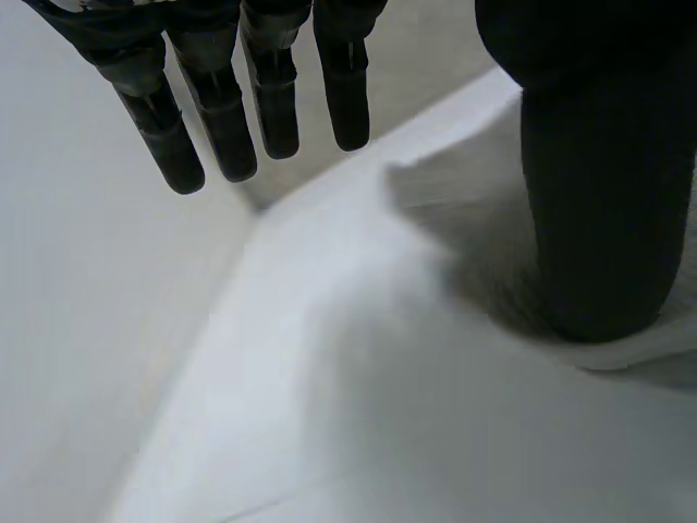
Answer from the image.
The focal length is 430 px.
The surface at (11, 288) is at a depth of eleven inches.
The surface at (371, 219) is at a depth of sixteen inches.
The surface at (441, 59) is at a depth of twenty-three inches.
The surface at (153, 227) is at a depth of seventeen inches.
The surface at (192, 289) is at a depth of seventeen inches.
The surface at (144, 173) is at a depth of eighteen inches.
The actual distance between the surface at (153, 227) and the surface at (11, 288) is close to seven inches.
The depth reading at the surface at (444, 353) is eight inches.
